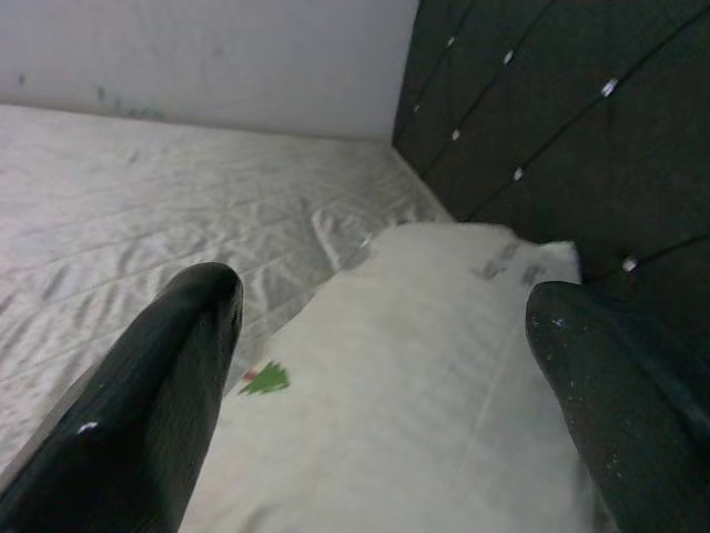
<question>Is the spot at pixel [148, 291] in excess of 55 inches from the lens?</question>
<answer>Nope</answer>
<question>Distance from camera to the spot at pixel [328, 492] minus distance to the spot at pixel [192, 462]: what is it?</question>
<answer>8.8 inches</answer>
<question>Say whether the spot at pixel [407, 168] is located less than 30 inches from the camera that shot this.</question>
<answer>Nope</answer>
<question>Guess how far the spot at pixel [648, 218] is from the lens.</question>
<answer>22.0 inches</answer>
<question>Need to know the nearer one: the spot at pixel [234, 415] or the spot at pixel [257, 282].</question>
<answer>The spot at pixel [234, 415]</answer>
